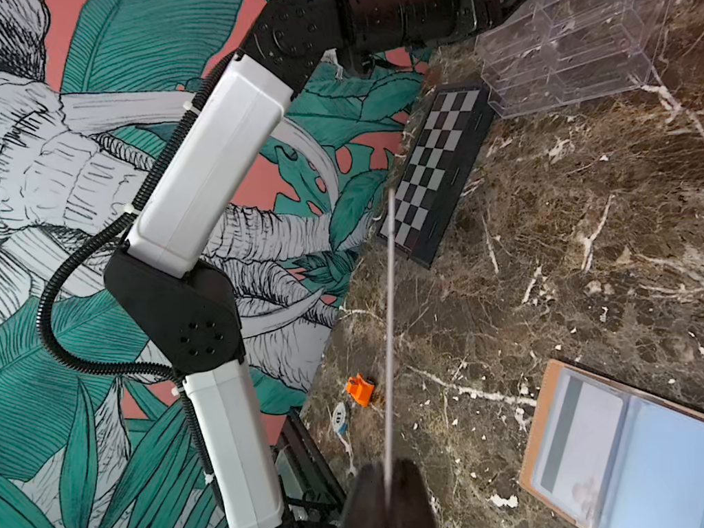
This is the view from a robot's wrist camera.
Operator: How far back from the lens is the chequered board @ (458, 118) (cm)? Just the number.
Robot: 63.8
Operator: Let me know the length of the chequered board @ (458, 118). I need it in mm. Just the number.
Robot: 237
